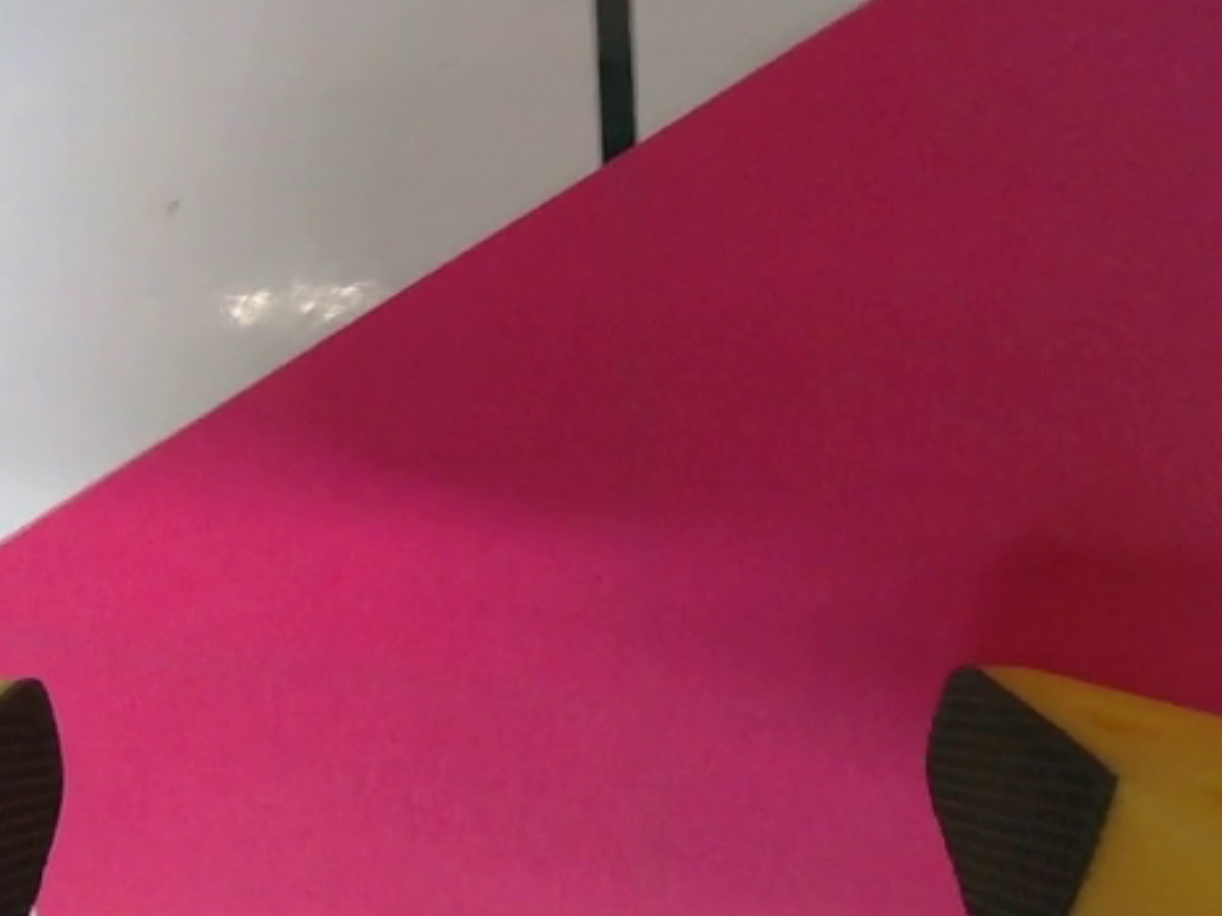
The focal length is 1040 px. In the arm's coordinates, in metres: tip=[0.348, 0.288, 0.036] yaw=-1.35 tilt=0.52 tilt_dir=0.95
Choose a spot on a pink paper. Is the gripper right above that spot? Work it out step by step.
Pink paper: pixel (532, 634)
Going straight down, the gripper lands at: (568, 635)
Error right in the picture: about -0.004 m
Error up in the picture: about 0.000 m
Picture right, in the arm's axes = (cos(yaw), sin(yaw)) = (cos(-1.35), sin(-1.35)) = (0.219, -0.976)
Picture up, in the arm's axes = (-sin(yaw), cos(yaw)) = (0.976, 0.219)
Move = error right * picture right + error up * picture up = -0.004 * (0.219, -0.976) + 0.000 * (0.976, 0.219) = (-0.001, 0.004) m
New position = tip + move = (0.348, 0.288) + (-0.001, 0.004) = (0.347, 0.292) m
Length of the move = sqrt((-0.001)^2 + 0.004^2) = 0.004 m
Lined up (within 0.02 m)? 0.004 < 0.02, so yes
